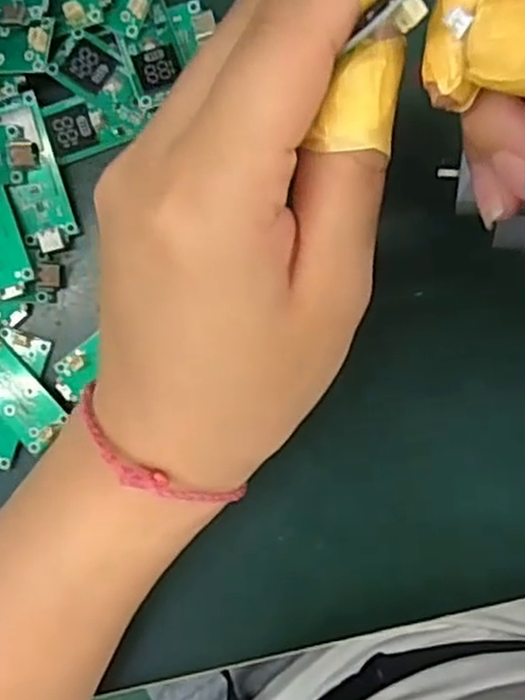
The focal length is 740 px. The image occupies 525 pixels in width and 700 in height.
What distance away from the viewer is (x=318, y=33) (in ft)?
0.431

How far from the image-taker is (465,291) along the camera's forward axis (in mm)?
253

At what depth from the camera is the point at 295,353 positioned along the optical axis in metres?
0.158

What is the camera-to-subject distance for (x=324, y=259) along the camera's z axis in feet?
0.502

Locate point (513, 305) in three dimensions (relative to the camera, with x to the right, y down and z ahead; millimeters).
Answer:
(85, -15, 251)

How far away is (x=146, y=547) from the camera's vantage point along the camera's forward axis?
0.621ft

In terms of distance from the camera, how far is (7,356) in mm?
259

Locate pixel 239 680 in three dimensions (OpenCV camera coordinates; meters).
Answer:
(-0.013, 0.182, 0.403)

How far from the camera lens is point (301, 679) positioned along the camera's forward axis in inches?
14.71

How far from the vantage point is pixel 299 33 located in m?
0.130

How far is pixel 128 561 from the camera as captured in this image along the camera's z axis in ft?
0.614
